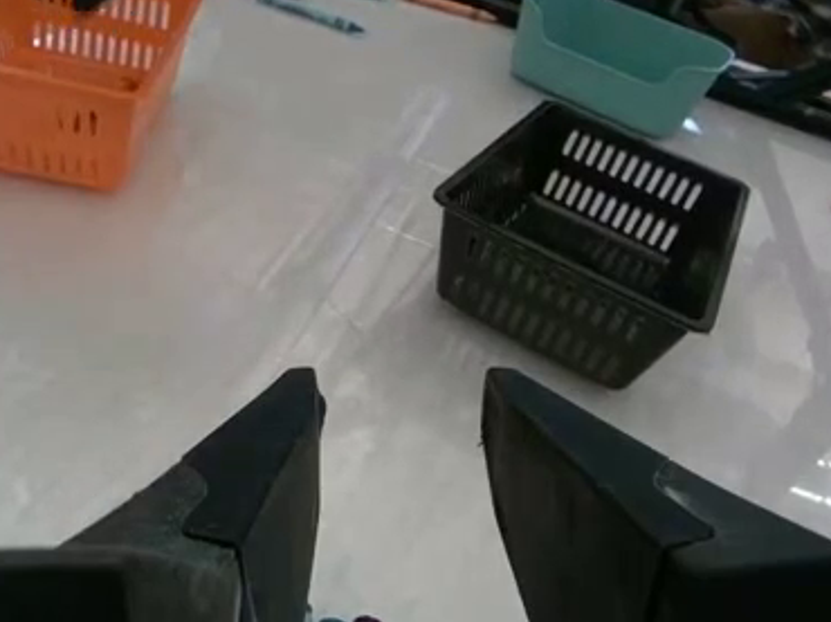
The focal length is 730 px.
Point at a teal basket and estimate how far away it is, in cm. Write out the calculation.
Position in the image: (621, 77)
Edge pixels: (519, 24), (703, 96)
Span in pixels = sqrt((703 - 519)**2 + (96 - 24)**2) = 198 px
Actual span ~ 14.2 cm
Depth = focal length * actual span / span in pixels = 730 * 14.2 / 198 = 52.4 cm
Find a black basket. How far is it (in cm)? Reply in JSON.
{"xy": [589, 223], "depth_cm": 39.8}
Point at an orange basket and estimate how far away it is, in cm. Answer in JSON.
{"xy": [30, 84], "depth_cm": 29.3}
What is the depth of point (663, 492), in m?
0.067
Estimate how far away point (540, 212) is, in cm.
40.0
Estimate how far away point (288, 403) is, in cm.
9.2
